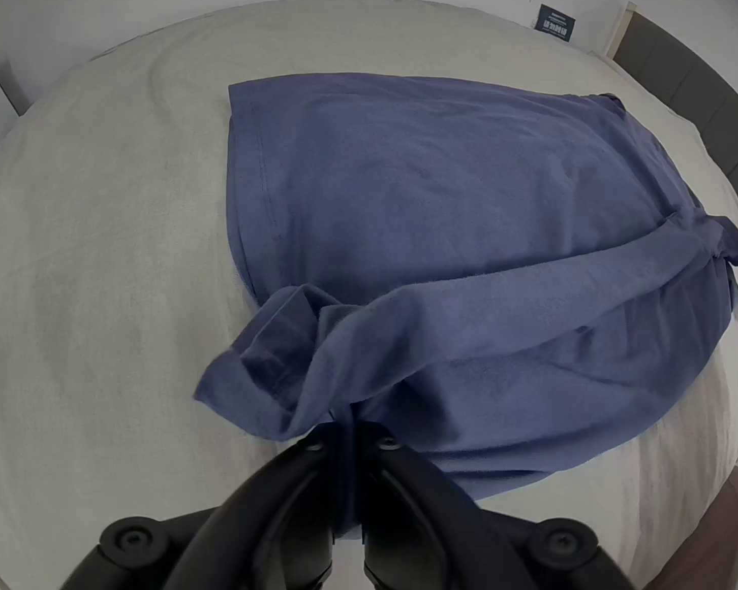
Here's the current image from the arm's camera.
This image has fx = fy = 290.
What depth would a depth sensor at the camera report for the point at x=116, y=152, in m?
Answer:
0.189 m
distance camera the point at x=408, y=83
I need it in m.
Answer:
0.239 m
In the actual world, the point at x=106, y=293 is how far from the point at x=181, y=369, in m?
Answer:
0.083 m
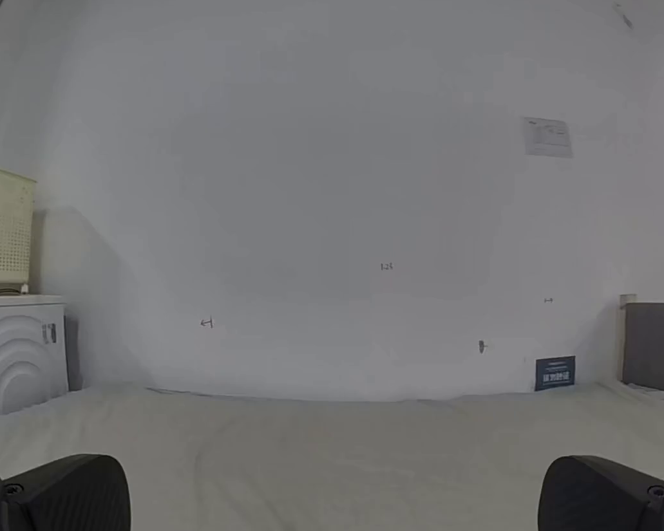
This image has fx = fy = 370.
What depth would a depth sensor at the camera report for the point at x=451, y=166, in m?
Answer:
0.921 m
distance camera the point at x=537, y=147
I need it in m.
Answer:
0.918 m
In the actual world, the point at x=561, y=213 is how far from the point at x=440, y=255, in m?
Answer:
0.399 m
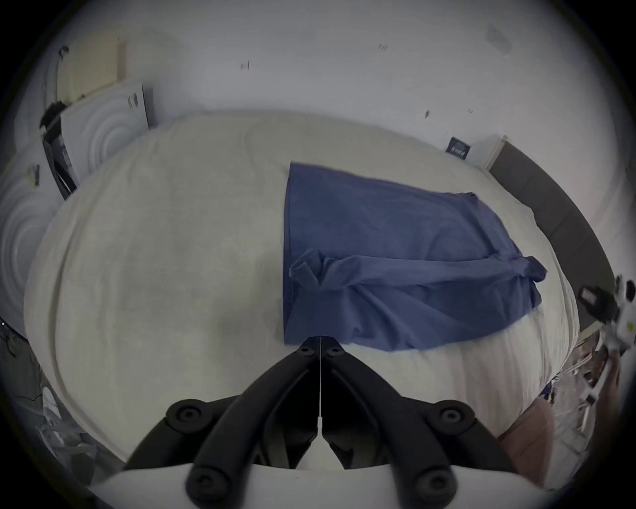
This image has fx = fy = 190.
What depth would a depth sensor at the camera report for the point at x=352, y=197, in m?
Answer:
0.304 m
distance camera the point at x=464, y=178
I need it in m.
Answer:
0.532 m
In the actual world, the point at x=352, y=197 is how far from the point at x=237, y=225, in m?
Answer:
0.189 m
